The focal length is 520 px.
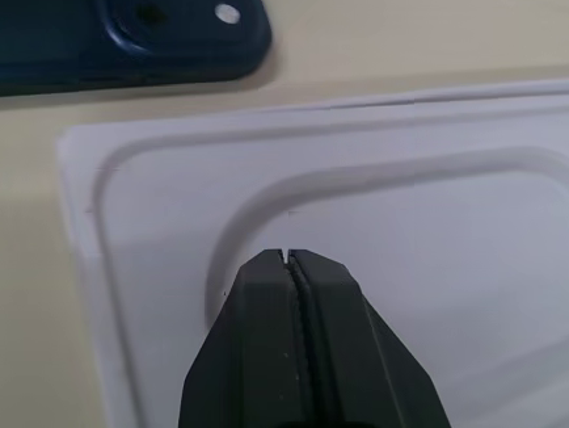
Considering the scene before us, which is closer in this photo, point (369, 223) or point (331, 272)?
point (331, 272)

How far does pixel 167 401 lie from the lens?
0.085 meters

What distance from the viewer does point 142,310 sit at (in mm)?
91

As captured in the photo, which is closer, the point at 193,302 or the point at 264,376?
the point at 264,376

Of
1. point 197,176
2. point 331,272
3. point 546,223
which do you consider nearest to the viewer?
point 331,272

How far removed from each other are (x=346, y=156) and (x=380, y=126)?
15mm

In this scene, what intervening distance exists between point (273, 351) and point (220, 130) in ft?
0.207

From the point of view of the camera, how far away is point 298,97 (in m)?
0.141

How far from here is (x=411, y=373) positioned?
0.220ft

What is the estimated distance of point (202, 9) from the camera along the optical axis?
0.446ft

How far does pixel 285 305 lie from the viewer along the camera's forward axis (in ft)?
0.238

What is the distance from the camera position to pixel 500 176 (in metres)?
0.142

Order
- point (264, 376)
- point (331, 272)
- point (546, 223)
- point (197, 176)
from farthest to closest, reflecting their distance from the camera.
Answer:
point (546, 223), point (197, 176), point (331, 272), point (264, 376)

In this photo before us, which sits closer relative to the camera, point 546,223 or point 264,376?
point 264,376

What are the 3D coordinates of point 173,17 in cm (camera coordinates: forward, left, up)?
(13.2, 2.9, 5.0)

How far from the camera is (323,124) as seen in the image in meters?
0.127

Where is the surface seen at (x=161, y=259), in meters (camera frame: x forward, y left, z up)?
(0.096, 0.023, -0.009)

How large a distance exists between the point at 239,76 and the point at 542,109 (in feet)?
0.290

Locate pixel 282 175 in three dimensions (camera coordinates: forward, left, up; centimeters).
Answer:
(11.5, 0.1, 0.9)

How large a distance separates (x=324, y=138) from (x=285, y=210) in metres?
0.022

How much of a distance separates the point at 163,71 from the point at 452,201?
7.9 cm

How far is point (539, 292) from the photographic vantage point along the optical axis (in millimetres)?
133

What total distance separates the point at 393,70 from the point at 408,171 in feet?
0.131
